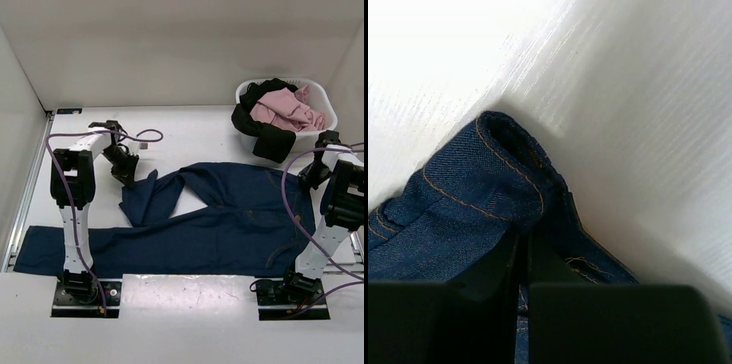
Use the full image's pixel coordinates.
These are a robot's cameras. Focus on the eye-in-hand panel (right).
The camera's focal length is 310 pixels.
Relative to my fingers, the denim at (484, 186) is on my left.
